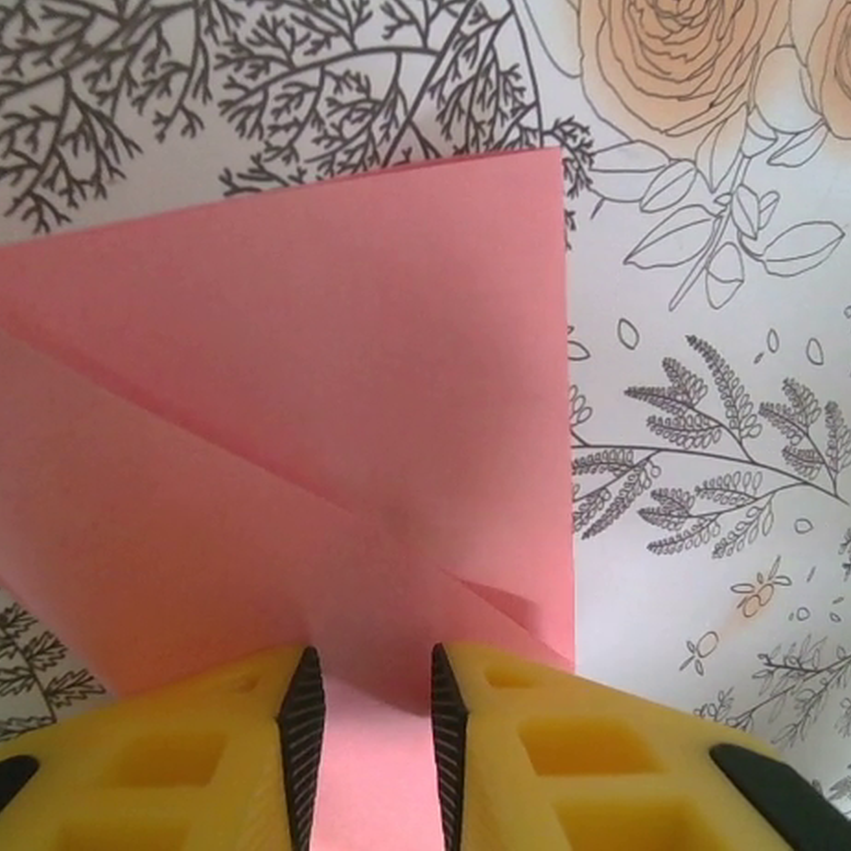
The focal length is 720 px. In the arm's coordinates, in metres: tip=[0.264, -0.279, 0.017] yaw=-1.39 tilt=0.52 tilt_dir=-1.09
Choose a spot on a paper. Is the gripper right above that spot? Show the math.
Paper: at (225, 431)
Where the gripper would land: (366, 664)
Gap right in the picture ≈ -0.017 m
Gap up in the picture ≈ 0.036 m
Picture right, in the arm's axes = (cos(yaw), sin(yaw)) = (cos(-1.39), sin(-1.39)) = (0.180, -0.984)
Picture up, in the arm's axes = (-sin(yaw), cos(yaw)) = (0.984, 0.180)
Move = gap right * picture right + gap up * picture up = -0.017 * (0.180, -0.984) + 0.036 * (0.984, 0.180) = (0.032, 0.023) m
Goal = tip + move = (0.264, -0.279) + (0.032, 0.023) = (0.296, -0.256) m
Distance to move = sqrt(0.032^2 + 0.023^2) = 0.039 m
Lined up (within 0.02 m)? 0.039 >= 0.02, so no
